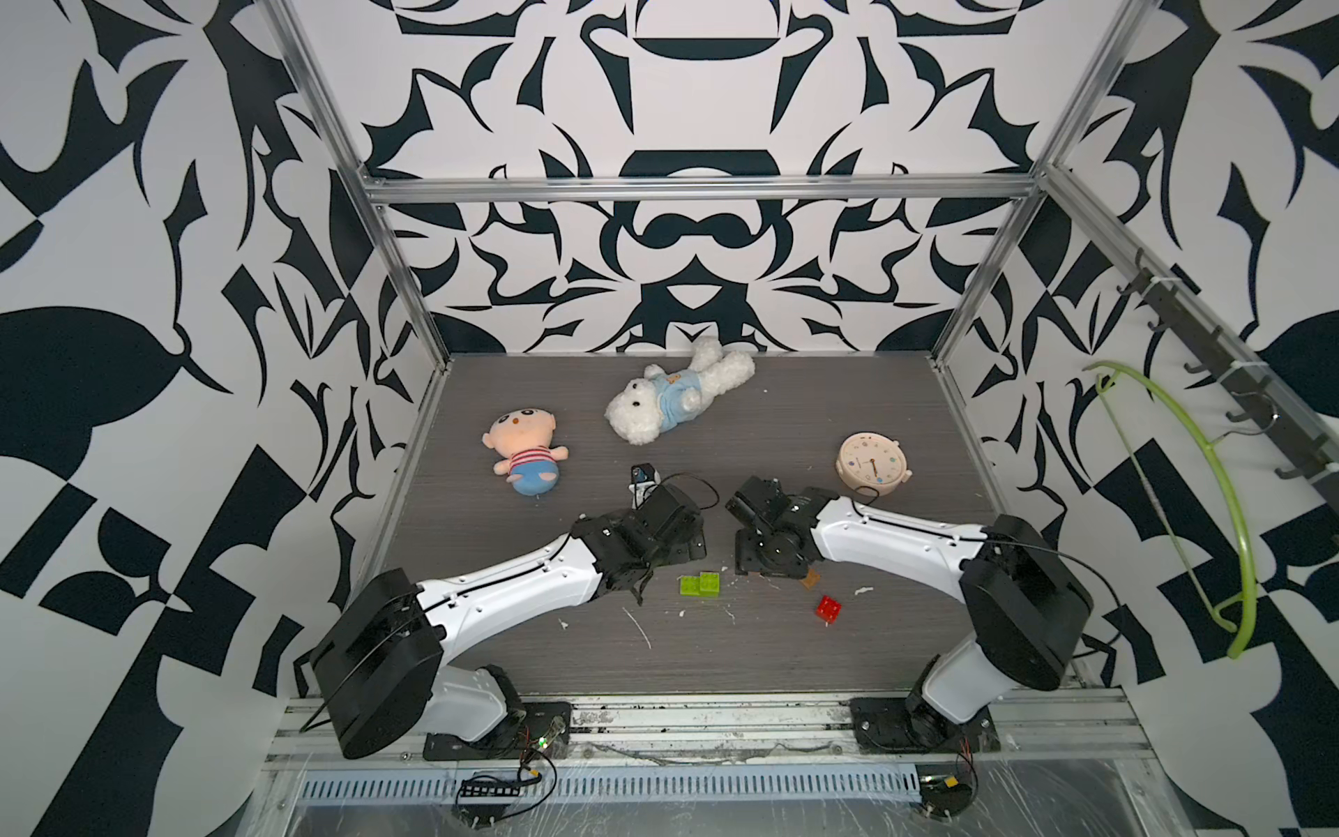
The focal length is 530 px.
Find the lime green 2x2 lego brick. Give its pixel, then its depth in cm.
(711, 582), 86.8 cm
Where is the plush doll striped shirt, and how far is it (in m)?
(525, 436), 0.989 m
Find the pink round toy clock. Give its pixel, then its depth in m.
(867, 460), 1.017 m
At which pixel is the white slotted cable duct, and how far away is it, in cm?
(567, 783), 71.4 cm
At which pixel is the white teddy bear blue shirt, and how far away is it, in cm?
(643, 409), 102.0 cm
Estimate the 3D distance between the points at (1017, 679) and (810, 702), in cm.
37.3
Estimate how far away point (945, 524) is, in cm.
52.9
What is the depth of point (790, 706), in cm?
78.6
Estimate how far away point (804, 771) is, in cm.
72.8
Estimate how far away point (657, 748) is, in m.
0.743
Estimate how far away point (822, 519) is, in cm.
61.5
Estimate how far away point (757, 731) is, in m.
0.764
